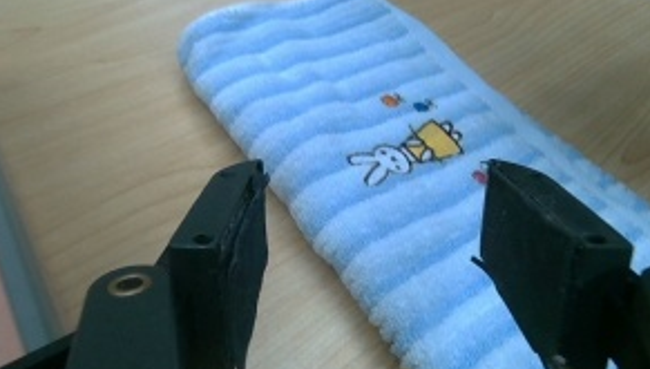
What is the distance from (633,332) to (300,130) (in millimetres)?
167

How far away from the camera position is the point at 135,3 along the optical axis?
0.31 m

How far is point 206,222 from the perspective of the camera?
0.08m

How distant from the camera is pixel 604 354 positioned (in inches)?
2.95

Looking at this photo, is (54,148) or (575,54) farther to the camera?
(575,54)

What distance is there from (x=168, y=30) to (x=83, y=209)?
0.444 ft

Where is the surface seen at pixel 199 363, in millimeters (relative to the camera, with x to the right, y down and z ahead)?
(-19, 28, 76)

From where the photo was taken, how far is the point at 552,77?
0.961 ft

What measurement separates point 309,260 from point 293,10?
15.4 cm

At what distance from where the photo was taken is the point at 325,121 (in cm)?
22.5

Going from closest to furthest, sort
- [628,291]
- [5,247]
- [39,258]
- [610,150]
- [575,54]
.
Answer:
[628,291], [5,247], [39,258], [610,150], [575,54]

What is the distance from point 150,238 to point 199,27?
11.6 centimetres

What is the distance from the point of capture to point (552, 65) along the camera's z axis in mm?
299

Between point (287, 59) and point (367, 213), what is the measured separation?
0.10 m

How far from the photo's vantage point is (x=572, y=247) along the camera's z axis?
2.80 inches

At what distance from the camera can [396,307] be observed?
0.18 metres

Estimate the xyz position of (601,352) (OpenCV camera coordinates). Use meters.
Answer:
(0.043, 0.026, 0.075)

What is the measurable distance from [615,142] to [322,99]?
16.2 centimetres

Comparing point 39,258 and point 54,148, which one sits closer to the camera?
point 39,258

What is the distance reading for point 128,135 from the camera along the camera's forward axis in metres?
0.24

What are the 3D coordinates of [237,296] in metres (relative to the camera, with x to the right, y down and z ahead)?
(-0.014, 0.018, 0.080)

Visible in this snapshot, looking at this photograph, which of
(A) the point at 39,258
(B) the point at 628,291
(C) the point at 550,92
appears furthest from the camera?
(C) the point at 550,92

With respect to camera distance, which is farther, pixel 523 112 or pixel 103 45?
pixel 103 45
